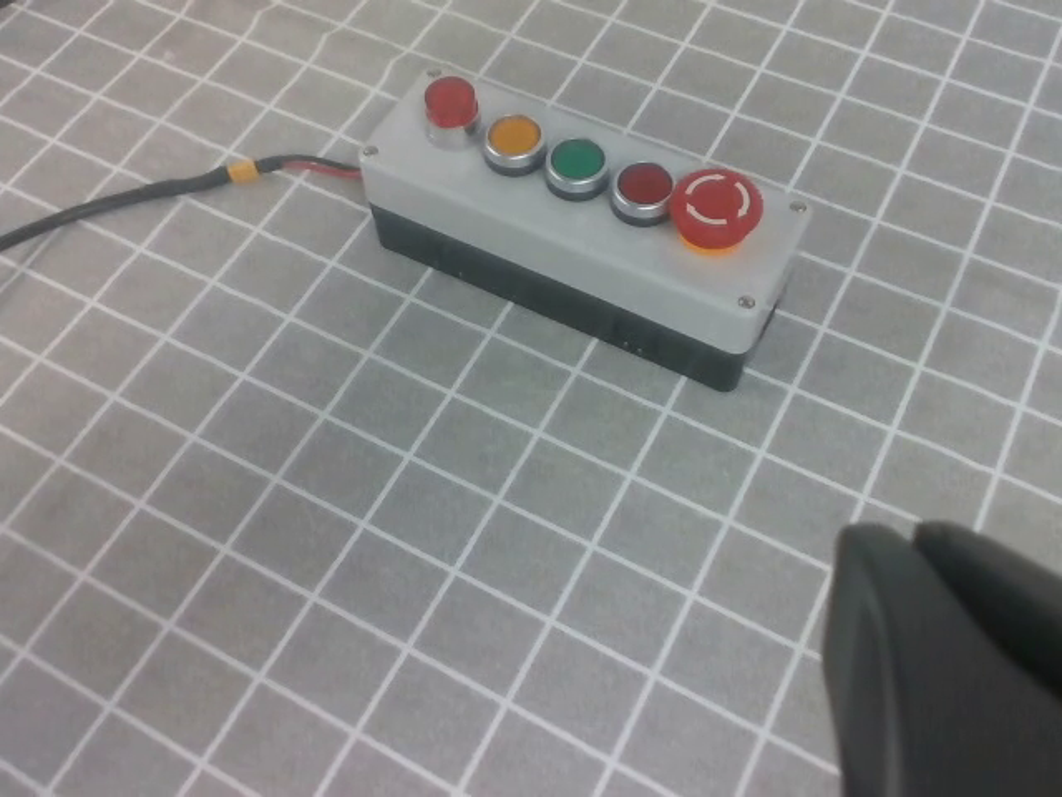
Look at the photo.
(1) Grasp planning: width of the large red mushroom button at <717, 206>, in inches? Tell me briefly.
Solution: Approximately 1.5 inches.
